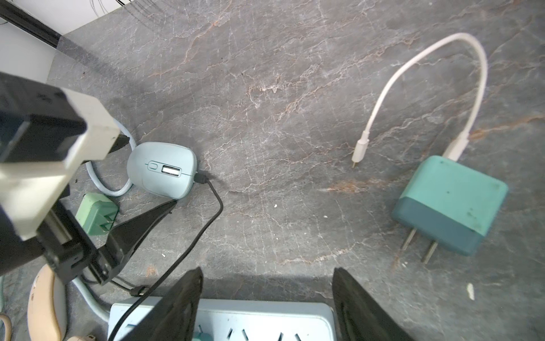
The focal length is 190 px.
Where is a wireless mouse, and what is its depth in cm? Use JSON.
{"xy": [161, 165], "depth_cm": 21.0}
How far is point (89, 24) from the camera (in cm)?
44.0
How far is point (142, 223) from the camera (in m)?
0.170
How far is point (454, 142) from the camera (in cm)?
12.9
